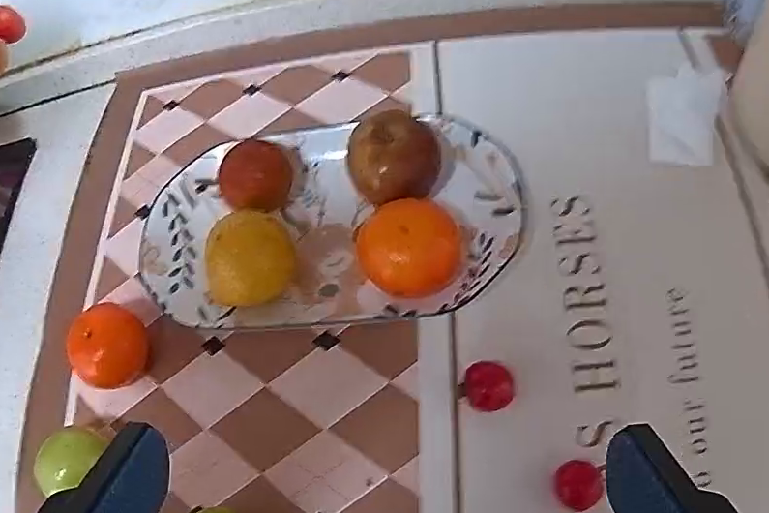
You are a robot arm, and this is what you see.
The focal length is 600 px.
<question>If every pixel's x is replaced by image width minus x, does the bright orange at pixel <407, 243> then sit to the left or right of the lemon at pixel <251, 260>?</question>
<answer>Left.</answer>
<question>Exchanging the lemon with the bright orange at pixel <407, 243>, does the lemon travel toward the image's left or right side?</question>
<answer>Right.</answer>
